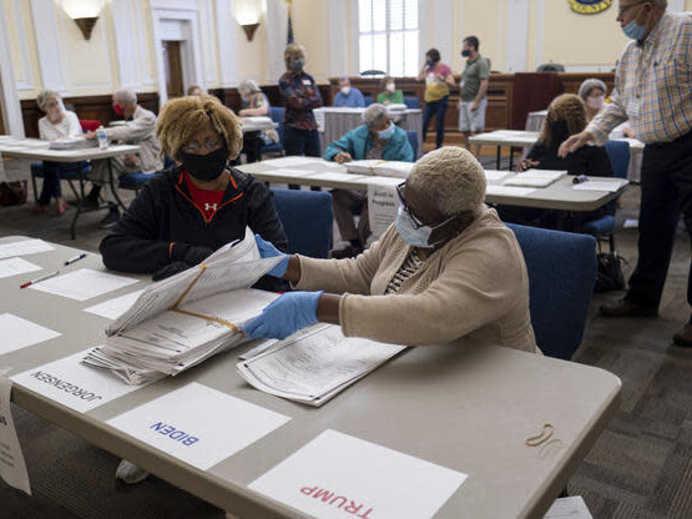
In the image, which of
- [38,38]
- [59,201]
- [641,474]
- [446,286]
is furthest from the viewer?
[38,38]

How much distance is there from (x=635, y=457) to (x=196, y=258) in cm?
154

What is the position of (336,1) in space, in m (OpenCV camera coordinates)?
(-0.18, -4.49, 11.33)

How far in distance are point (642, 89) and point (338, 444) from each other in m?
2.53

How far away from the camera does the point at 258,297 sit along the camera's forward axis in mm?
1503

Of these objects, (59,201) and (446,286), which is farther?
(59,201)

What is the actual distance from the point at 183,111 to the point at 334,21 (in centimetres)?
1011

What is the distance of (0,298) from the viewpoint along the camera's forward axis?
1640mm

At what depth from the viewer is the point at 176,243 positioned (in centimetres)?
189

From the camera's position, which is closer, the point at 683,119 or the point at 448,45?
the point at 683,119

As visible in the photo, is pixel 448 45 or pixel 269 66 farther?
pixel 269 66

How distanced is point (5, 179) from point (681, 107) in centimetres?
503

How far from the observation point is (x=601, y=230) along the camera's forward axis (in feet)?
11.5

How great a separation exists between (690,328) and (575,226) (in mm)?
690

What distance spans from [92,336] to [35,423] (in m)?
1.27

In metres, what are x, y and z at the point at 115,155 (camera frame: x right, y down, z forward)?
(-1.79, -0.81, 5.01)

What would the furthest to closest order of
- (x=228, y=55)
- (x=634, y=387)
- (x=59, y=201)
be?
1. (x=228, y=55)
2. (x=59, y=201)
3. (x=634, y=387)

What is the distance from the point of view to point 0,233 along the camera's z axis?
17.5ft

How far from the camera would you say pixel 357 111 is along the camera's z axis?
776cm

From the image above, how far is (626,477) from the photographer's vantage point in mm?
2033

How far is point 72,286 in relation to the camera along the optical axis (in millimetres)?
1732

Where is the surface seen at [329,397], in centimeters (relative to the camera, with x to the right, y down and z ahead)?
(-3, 23, 109)

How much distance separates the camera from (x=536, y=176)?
11.3 ft
